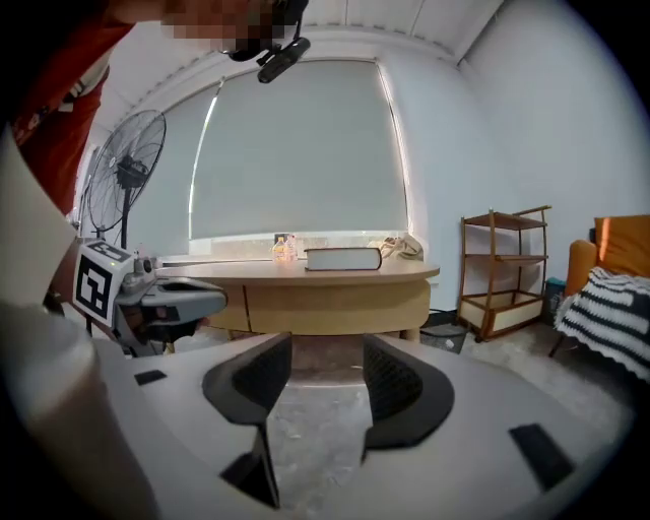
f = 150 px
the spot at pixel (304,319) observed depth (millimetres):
308
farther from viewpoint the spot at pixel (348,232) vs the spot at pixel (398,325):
spot at pixel (348,232)
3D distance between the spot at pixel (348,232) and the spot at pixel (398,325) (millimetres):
773
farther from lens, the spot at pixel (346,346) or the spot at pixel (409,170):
spot at pixel (409,170)
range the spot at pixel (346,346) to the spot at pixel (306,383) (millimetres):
309
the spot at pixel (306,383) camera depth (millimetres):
473
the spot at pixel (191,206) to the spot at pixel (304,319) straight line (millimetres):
1424
